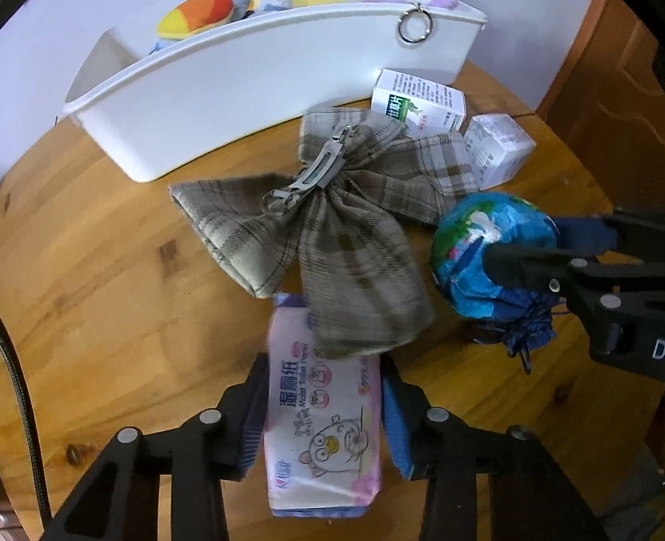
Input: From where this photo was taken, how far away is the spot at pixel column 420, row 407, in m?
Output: 0.084 m
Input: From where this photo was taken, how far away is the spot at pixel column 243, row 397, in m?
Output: 0.087 m
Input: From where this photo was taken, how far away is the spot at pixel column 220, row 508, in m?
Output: 0.045 m
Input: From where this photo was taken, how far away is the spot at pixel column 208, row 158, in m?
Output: 0.216 m
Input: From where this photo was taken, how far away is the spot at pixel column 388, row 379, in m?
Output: 0.103 m
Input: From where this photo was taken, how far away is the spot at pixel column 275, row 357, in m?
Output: 0.109 m
